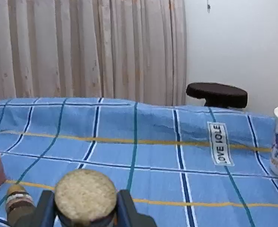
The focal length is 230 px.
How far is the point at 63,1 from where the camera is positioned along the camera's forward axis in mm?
1268

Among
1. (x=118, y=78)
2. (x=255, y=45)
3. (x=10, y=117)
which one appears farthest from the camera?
(x=255, y=45)

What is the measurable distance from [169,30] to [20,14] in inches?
61.70

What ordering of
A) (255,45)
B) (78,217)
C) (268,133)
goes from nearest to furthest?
(78,217) → (268,133) → (255,45)

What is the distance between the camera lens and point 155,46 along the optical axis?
7.022ft

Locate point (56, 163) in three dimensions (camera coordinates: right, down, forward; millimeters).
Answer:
(-127, 77, 332)

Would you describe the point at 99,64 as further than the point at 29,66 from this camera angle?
Yes

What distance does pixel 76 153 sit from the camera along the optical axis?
374 mm

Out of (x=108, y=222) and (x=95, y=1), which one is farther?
(x=95, y=1)

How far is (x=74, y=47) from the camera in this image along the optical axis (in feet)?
4.659

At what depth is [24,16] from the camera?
3.587 ft

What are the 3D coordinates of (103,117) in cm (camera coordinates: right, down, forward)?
(-6.8, 0.8, 44.0)

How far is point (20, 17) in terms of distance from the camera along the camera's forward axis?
42.46 inches

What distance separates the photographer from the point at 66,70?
4.558ft

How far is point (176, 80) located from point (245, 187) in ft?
7.479

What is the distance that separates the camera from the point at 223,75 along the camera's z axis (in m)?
2.464

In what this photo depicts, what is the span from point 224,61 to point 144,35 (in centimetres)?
100.9

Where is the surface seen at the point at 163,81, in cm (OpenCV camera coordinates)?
(24.8, -31.4, 228.8)

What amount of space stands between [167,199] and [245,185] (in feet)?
0.413

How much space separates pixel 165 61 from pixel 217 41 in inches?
28.06

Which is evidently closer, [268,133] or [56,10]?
[268,133]

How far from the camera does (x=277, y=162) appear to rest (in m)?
0.327

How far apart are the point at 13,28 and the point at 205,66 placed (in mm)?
2069
